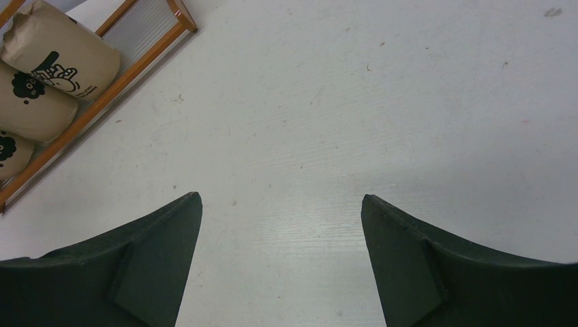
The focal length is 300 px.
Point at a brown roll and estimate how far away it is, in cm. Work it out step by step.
Location: (53, 49)
Edge pixels: (43, 81), (77, 25)
Size in the image = √((77 - 43)² + (81 - 25)²) = 66 px
Actual size ≈ 9.1 cm
Distance = focal length · actual size / size in the image = 300 · 9.1 / 66 = 41.4 cm
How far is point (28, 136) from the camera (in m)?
0.459
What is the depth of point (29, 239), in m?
0.462
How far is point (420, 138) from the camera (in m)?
0.249
